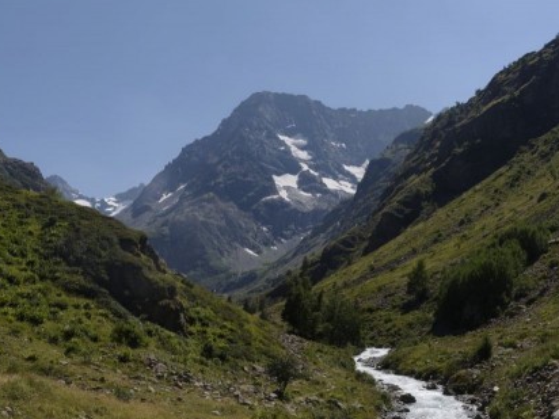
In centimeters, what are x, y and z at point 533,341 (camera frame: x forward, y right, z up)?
(5759, 2705, -1400)

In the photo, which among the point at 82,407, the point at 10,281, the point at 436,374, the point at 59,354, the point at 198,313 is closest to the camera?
the point at 82,407

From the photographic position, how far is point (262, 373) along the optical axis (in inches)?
1890

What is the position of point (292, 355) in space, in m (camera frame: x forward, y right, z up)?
(55.42, 1.32, -14.71)

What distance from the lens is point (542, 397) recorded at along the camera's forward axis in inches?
1448

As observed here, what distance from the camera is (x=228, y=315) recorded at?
59446 millimetres

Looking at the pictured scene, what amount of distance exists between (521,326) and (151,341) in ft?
165

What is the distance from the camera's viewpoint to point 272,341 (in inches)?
2366

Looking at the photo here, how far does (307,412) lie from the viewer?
1535 inches

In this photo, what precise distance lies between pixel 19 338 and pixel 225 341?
20.2m

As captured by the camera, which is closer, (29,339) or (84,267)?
(29,339)

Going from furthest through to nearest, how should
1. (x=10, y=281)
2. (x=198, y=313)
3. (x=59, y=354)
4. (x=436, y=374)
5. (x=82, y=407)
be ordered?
(x=436, y=374) → (x=198, y=313) → (x=10, y=281) → (x=59, y=354) → (x=82, y=407)

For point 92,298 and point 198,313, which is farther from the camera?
point 198,313

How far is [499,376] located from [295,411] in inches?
866

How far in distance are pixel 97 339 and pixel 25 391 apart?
54.4ft

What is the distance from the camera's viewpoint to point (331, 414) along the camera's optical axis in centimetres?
4043

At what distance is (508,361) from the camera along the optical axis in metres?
53.3

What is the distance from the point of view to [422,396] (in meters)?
54.3

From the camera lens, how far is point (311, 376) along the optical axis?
2083 inches

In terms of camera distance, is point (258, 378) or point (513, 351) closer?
point (258, 378)

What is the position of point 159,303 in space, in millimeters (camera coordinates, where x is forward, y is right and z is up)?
(50161, -10664, -8393)

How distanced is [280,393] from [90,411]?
66.7ft

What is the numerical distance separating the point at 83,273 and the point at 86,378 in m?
18.9
